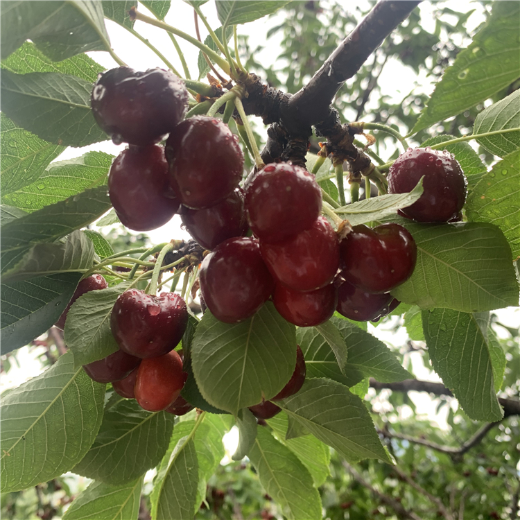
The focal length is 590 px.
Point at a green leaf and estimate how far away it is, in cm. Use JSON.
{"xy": [462, 361], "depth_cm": 21.1}
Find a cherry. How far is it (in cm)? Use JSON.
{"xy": [139, 104], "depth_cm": 15.2}
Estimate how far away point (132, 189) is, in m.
0.159
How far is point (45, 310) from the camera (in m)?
0.194
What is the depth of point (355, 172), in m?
0.216
